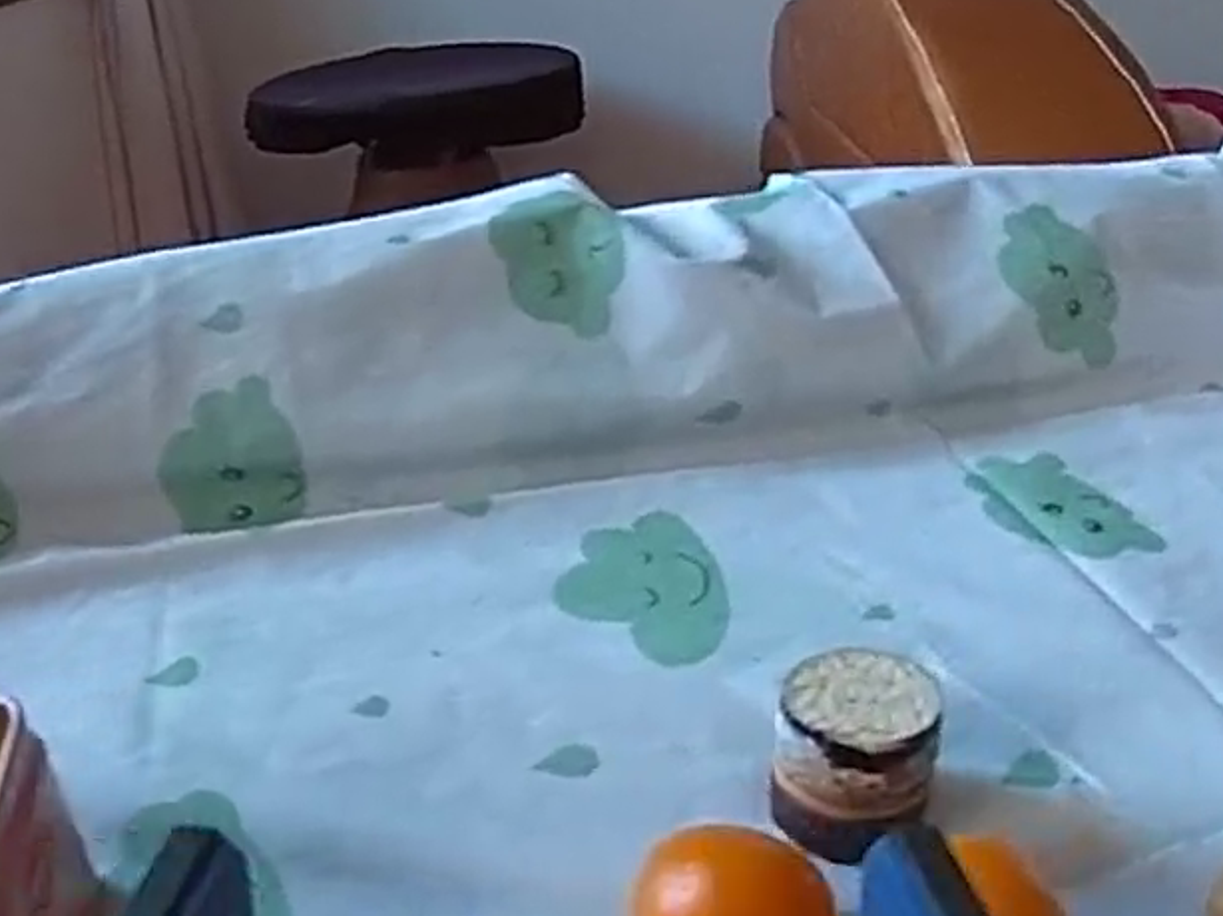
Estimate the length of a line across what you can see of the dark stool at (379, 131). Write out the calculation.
Real size: about 54.8 cm
Endpoints: (264, 152), (583, 95)
Size in the image = sqrt((583 - 264)^2 + (152 - 95)^2) = 324 px
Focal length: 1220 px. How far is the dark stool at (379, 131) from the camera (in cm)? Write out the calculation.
Depth = focal length * real size / size in the image = 1220 * 54.8 / 324 = 206.3 cm
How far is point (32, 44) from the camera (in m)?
1.87
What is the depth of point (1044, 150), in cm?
113.6
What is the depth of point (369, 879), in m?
0.23
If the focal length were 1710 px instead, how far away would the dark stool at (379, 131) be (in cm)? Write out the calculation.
Depth = focal length * real size / size in the image = 1710 * 54.8 / 324 = 289.2 cm
